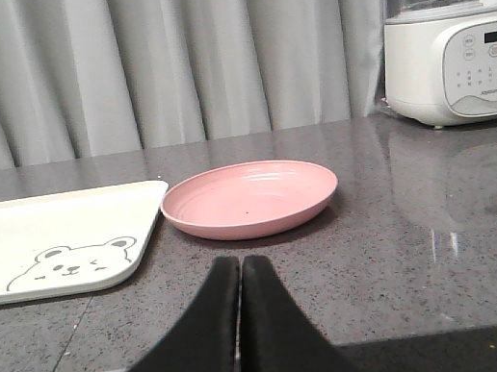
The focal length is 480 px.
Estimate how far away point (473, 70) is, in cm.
69.2
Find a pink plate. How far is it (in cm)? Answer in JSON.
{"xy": [253, 199], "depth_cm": 56.6}
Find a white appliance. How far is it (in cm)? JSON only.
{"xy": [465, 42], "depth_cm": 68.2}
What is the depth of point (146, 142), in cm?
94.8
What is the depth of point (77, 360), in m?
0.337
